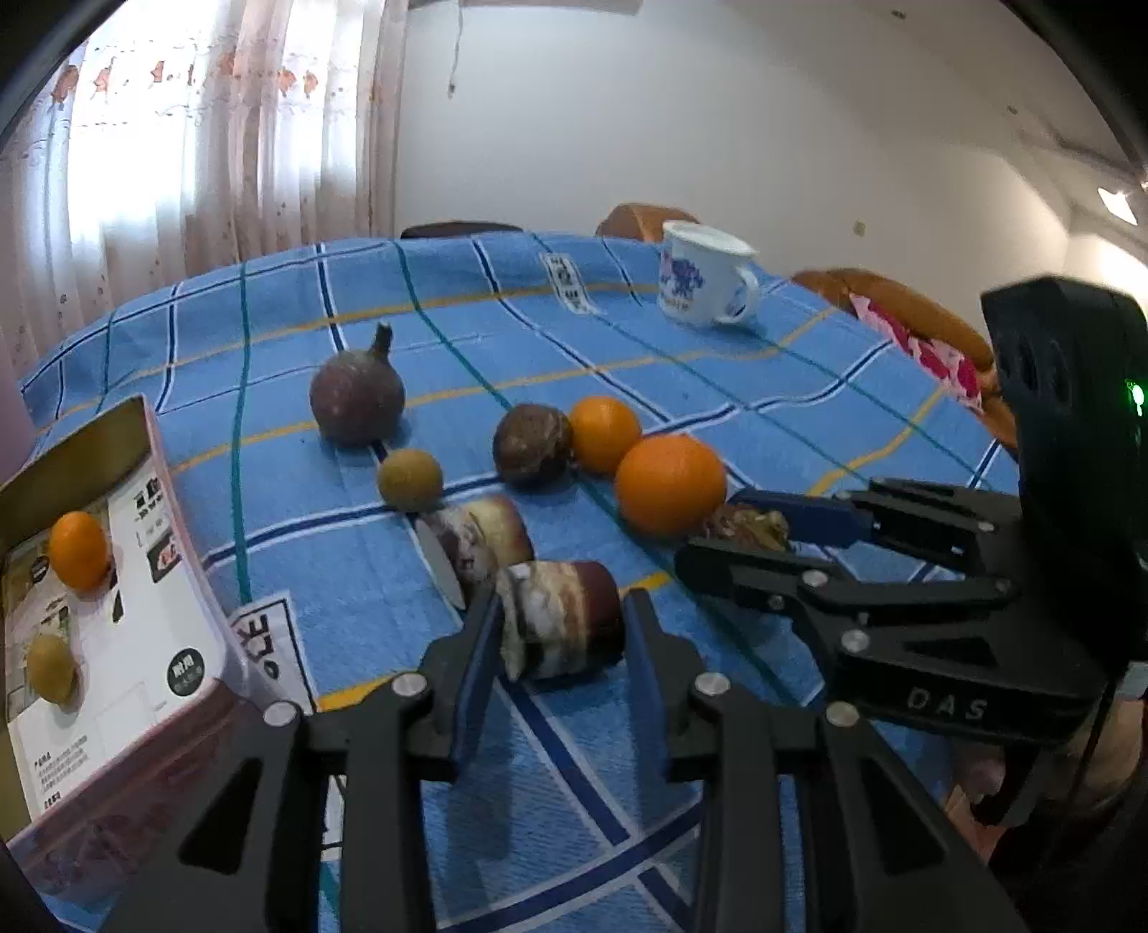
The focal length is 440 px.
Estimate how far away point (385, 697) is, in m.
0.071
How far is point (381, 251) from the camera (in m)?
0.339
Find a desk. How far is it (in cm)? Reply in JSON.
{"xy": [718, 374], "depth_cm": 32.0}
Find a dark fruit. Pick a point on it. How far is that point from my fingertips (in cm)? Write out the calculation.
Where the fingertips would meet: at (560, 605), depth ≈ 13.1 cm
Dark fruit: at (533, 442), depth ≈ 18.6 cm
Ahead = object depth - fingertip depth = 18.6 - 13.1 = 5.5 cm
Right of the fingertips ≈ -1.2 cm
Down from the fingertips ≈ -5.5 cm
Total distance = sqrt(ahead^2 + right^2 + down^2) = sqrt(5.5^2 + (-1.2)^2 + (-5.5)^2) = 7.9 cm
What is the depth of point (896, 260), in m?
2.043
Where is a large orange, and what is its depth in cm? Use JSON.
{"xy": [671, 485], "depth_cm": 16.2}
